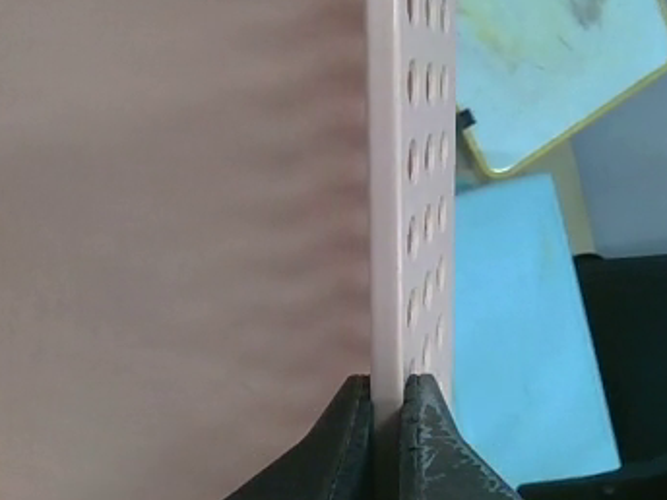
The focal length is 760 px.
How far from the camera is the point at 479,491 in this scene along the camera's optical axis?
8.6 centimetres

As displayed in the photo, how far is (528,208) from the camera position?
52.1 cm

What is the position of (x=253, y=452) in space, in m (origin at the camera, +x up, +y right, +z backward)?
(-0.058, -0.023, -0.221)

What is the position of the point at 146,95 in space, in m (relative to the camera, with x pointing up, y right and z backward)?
(0.042, -0.050, -0.216)

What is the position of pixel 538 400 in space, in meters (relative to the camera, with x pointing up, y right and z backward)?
(-0.101, 0.137, -0.490)

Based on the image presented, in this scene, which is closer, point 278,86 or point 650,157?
point 278,86

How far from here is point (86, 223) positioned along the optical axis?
0.227 m

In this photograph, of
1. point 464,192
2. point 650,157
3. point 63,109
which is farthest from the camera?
point 650,157

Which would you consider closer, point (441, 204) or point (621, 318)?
point (441, 204)

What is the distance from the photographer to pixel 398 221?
125 mm

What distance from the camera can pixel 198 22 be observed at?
8.19 inches

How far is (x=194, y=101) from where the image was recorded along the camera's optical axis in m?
0.211

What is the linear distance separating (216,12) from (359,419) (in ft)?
0.430

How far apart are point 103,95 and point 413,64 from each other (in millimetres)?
119

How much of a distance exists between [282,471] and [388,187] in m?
0.049

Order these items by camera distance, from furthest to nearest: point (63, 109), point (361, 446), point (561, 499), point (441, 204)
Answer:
point (561, 499), point (63, 109), point (441, 204), point (361, 446)

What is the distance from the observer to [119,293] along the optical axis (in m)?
0.226

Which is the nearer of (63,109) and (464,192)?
(63,109)

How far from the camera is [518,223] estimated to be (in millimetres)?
508

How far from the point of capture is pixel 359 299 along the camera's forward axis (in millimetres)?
204

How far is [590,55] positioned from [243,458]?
1.627ft

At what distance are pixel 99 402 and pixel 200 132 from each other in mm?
87

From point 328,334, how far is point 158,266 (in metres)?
0.053
